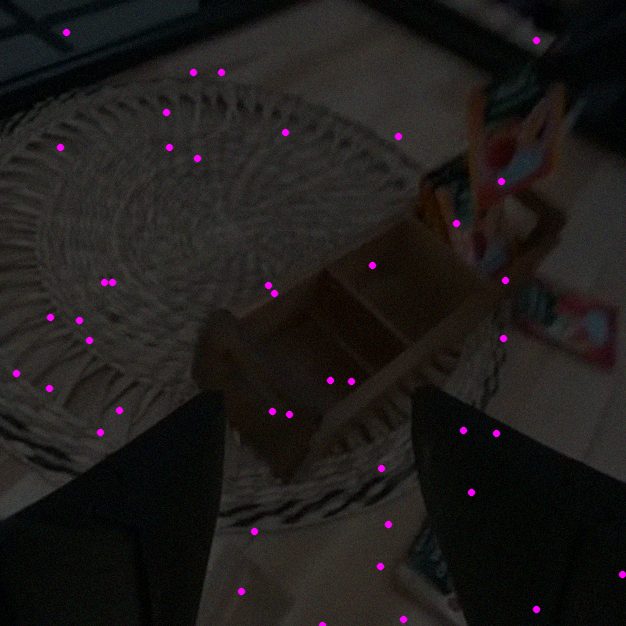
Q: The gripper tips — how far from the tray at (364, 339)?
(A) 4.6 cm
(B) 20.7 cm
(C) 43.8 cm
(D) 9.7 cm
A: (B) 20.7 cm
